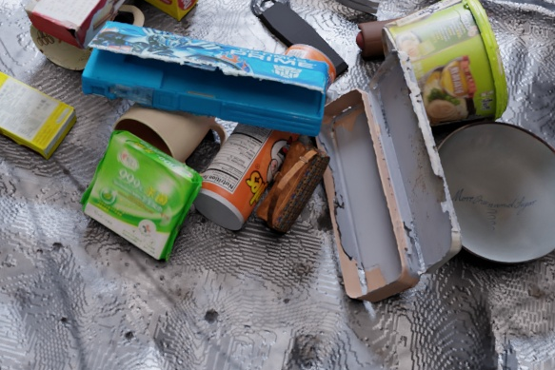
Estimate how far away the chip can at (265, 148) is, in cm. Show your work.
Edges: (315, 48), (210, 220)
Physical span across the line of sight: about 21.6 cm
Span in pixels = sqrt((315 - 210)^2 + (220 - 48)^2) = 202 px
Focal length: about 870 px
Depth = focal length * physical span / span in pixels = 870 * 21.6 / 202 = 93.0 cm
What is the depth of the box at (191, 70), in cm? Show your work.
Edges: (89, 56), (326, 101)
Physical span across the line of sight: about 24.5 cm
Span in pixels = sqrt((326 - 89)^2 + (101 - 56)^2) = 241 px
Depth = focal length * physical span / span in pixels = 870 * 24.5 / 241 = 88.4 cm
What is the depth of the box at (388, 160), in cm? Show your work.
Edges: (353, 90), (408, 288)
Physical span across the line of sight: about 20.3 cm
Span in pixels = sqrt((408 - 353)^2 + (288 - 90)^2) = 205 px
Depth = focal length * physical span / span in pixels = 870 * 20.3 / 205 = 86.2 cm
